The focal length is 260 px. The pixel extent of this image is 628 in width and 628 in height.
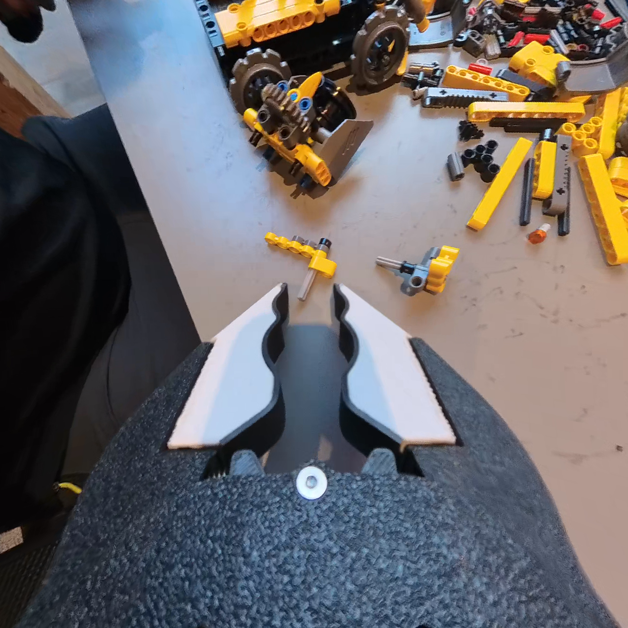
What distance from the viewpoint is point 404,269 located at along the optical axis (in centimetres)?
14.7

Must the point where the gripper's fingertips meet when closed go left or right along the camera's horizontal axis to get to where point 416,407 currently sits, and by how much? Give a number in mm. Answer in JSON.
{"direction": "right", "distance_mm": 28}

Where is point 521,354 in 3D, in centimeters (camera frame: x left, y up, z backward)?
(-11.3, -2.2, -14.4)

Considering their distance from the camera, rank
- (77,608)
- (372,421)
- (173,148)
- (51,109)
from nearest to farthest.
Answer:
(77,608) < (372,421) < (173,148) < (51,109)

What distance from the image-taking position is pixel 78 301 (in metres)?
0.235

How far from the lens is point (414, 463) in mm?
60

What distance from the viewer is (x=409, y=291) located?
0.150m

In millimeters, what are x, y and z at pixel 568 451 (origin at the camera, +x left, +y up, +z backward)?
(-127, -69, -131)

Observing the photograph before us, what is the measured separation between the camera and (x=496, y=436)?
0.064 metres

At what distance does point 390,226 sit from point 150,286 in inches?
9.17

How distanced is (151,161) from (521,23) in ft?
0.937

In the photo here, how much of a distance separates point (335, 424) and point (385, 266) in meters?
0.093

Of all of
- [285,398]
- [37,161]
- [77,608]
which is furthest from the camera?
[37,161]

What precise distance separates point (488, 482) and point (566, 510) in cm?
12.4

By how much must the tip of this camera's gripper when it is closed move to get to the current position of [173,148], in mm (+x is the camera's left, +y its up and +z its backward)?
(98, 102, -32)

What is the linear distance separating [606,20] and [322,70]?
0.211 m

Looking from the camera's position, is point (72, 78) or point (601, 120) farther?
point (72, 78)

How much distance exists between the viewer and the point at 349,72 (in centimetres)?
19.4

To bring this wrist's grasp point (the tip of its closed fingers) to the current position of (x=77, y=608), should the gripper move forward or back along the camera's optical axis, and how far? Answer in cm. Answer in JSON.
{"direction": "back", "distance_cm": 11.5}

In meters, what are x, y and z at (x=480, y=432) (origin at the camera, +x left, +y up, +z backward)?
(-0.041, -0.029, -0.065)

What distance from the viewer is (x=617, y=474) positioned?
12.8cm

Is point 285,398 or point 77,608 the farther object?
point 285,398

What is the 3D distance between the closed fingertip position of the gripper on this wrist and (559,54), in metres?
0.236

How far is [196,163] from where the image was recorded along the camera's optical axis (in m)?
0.181

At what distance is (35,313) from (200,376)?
8.80 inches

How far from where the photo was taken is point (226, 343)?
0.093m

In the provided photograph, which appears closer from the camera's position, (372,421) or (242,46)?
(372,421)
